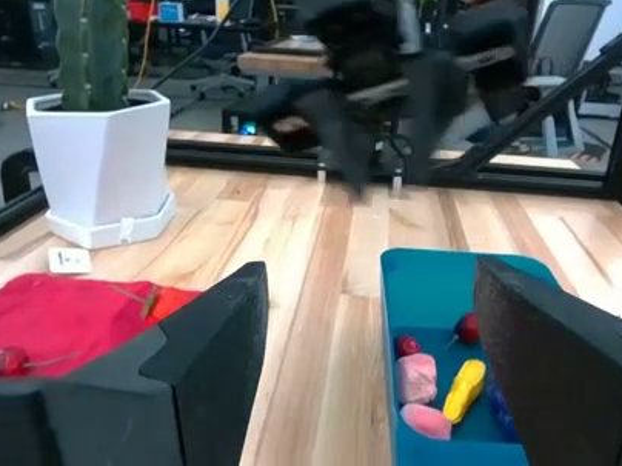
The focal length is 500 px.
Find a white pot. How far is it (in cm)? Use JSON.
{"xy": [99, 149], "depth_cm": 46.9}
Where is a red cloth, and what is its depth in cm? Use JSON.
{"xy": [62, 317], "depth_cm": 39.4}
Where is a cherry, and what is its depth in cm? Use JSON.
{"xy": [407, 348], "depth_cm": 36.2}
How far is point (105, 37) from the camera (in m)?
0.479
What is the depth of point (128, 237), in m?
0.520
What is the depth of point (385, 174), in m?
0.731
